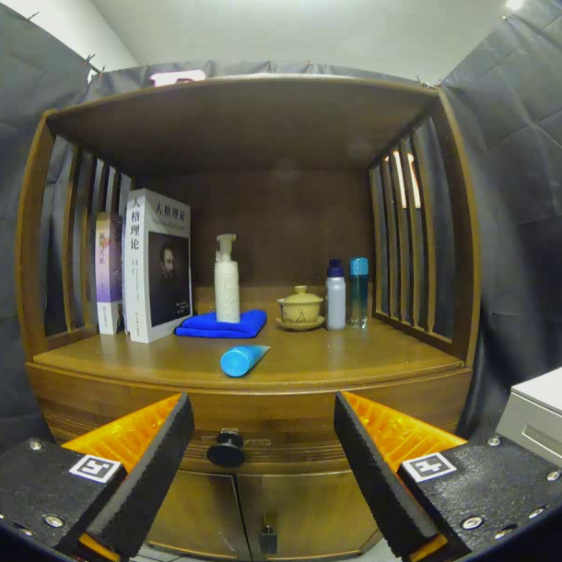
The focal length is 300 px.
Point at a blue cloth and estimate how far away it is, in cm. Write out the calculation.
Position in the image: (199, 327)
Endpoints: (176, 329), (266, 323)
Span in the image = √((266 − 176)² + (329 − 323)²) = 90 px
True span ≈ 15.6 cm
Distance from the camera = focal length × true span / span in the image = 300 × 15.6 / 90 = 52.0 cm
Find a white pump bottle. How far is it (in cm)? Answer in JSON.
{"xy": [223, 264], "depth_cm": 53.8}
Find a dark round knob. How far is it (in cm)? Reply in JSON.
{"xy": [223, 453], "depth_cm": 23.3}
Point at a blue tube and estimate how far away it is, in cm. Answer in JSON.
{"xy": [243, 355], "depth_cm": 29.8}
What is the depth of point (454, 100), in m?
1.123
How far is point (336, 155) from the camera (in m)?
0.546
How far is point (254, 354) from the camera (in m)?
0.329
